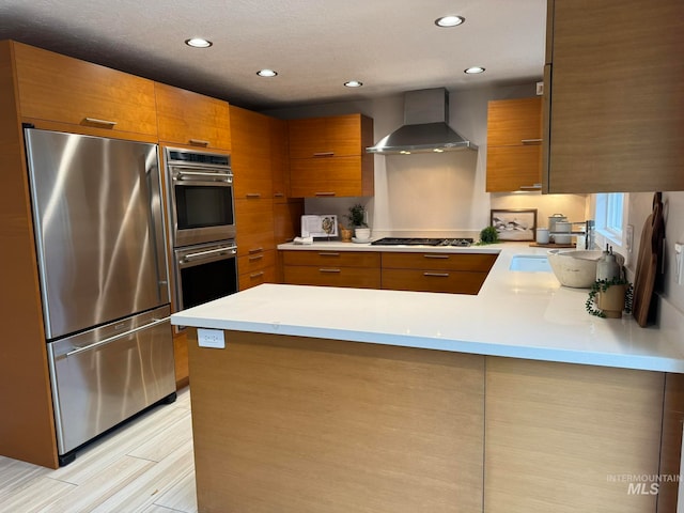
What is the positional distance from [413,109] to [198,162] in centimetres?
204

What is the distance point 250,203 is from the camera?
3996 mm

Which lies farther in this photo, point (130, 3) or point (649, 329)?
point (130, 3)

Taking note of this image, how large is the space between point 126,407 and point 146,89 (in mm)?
1932

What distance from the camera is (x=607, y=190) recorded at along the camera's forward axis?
1.18 m

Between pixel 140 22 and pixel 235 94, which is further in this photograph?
pixel 235 94

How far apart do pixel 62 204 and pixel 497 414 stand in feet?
7.23

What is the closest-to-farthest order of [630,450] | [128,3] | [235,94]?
[630,450] < [128,3] < [235,94]

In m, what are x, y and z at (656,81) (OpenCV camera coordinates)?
(0.76, -0.42, 1.11)

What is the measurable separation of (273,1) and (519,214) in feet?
9.72

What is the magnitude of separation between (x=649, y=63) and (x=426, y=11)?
1488mm

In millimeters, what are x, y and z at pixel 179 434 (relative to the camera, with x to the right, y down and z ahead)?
(-952, 1039, 2682)

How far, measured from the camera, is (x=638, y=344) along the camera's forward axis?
1.29 metres

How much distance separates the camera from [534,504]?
1374 mm

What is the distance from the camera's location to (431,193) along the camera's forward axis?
4543mm

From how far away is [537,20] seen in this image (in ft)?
8.20

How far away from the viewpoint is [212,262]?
340 cm

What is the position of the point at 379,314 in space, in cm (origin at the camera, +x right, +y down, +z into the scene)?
(14, 21, 168)

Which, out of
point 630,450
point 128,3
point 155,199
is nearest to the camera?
point 630,450

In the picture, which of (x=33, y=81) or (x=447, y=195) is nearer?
(x=33, y=81)

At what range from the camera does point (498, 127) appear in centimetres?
388

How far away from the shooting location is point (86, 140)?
7.89 feet

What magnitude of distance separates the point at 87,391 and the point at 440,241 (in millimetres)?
3073
